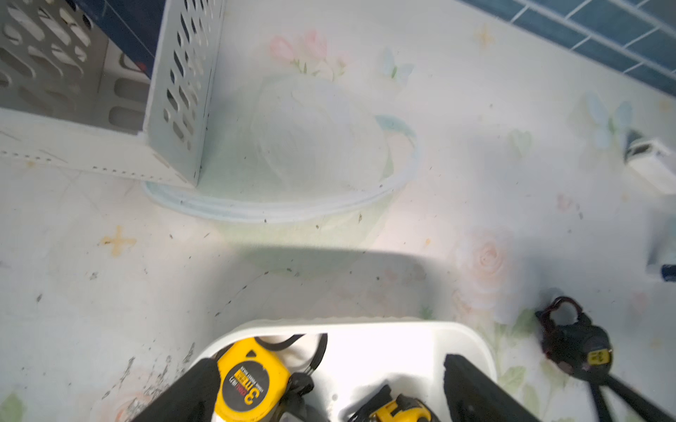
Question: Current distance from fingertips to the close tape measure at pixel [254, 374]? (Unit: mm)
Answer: Measured from the fingertips, the close tape measure at pixel [254, 374] is 125 millimeters away.

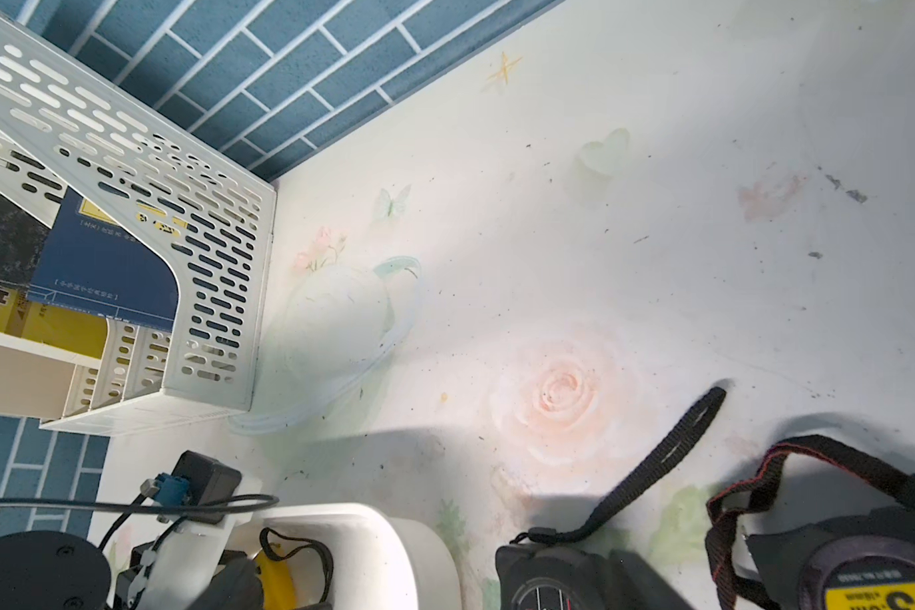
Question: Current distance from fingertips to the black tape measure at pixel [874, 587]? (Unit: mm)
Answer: Measured from the fingertips, the black tape measure at pixel [874, 587] is 178 millimeters away.

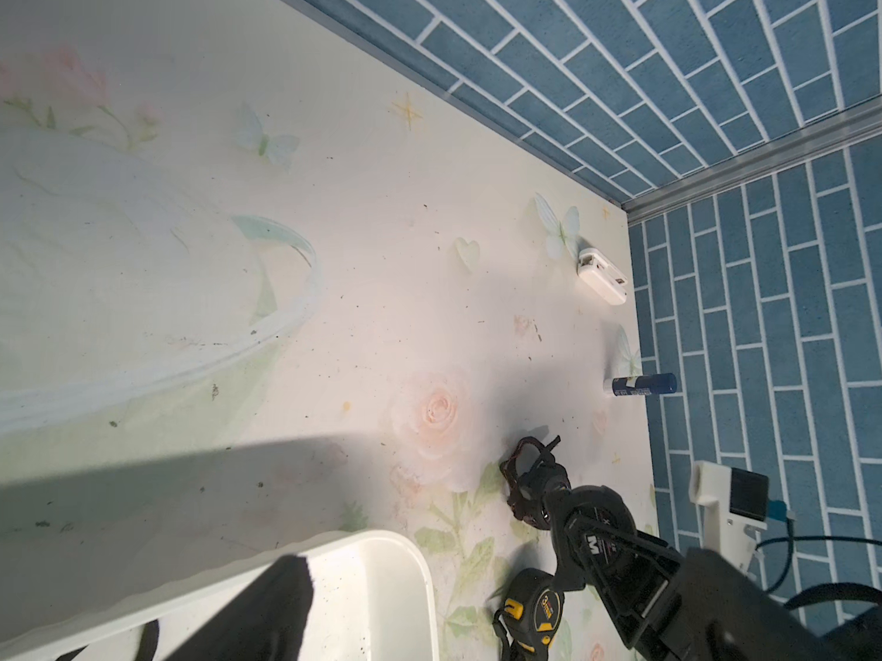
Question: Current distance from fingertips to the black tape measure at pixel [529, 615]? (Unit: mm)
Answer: Measured from the fingertips, the black tape measure at pixel [529, 615] is 325 millimeters away.

